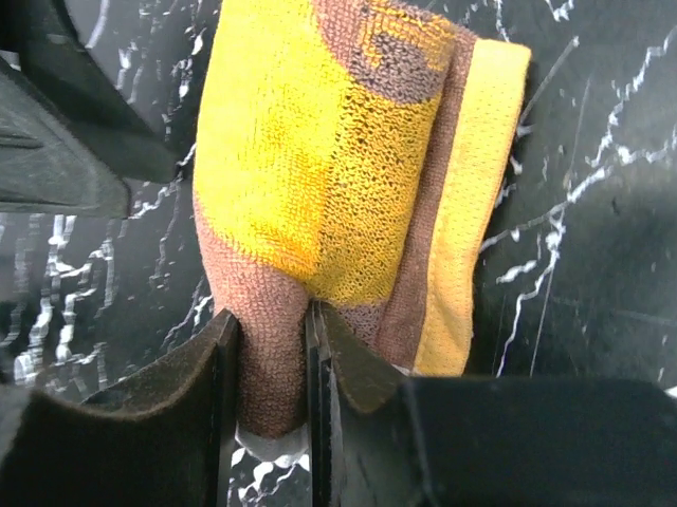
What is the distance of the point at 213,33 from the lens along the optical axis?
0.209 m

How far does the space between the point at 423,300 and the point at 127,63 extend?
214 millimetres

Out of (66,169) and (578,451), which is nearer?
(578,451)

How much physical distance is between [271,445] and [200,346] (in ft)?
0.156

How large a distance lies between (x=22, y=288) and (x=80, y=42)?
219mm

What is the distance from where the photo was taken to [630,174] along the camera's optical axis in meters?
0.128

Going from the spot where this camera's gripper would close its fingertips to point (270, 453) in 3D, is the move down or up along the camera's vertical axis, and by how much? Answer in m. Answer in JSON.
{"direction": "down", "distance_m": 0.040}

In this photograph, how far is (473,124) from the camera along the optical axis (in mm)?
132

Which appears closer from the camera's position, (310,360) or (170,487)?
(170,487)

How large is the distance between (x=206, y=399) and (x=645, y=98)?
13.2 cm

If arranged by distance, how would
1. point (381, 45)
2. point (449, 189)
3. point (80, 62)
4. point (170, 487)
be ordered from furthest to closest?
point (80, 62) → point (449, 189) → point (381, 45) → point (170, 487)

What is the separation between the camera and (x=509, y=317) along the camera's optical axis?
14.6 centimetres

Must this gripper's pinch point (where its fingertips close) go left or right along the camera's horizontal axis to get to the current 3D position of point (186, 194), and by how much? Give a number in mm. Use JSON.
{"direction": "left", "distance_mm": 56}

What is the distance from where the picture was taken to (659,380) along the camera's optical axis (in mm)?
127

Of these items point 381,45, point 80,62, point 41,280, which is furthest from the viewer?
point 41,280

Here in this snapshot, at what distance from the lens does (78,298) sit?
289 millimetres

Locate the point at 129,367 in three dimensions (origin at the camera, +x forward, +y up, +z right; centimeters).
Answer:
(26.1, -6.8, -12.4)

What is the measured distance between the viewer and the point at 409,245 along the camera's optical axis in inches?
5.60

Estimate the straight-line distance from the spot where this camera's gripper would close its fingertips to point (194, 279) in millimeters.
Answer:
94

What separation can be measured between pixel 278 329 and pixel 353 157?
50mm

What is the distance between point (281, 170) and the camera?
0.120 metres

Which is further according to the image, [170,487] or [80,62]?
[80,62]

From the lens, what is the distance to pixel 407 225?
0.450ft

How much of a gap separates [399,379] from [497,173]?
7.8 centimetres

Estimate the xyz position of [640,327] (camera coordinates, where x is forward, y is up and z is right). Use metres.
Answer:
(0.129, -0.020, 0.081)

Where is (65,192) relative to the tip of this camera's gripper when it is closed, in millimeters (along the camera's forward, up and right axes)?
(4, 40, -75)

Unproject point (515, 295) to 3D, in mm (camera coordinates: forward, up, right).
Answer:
(145, -13, 54)
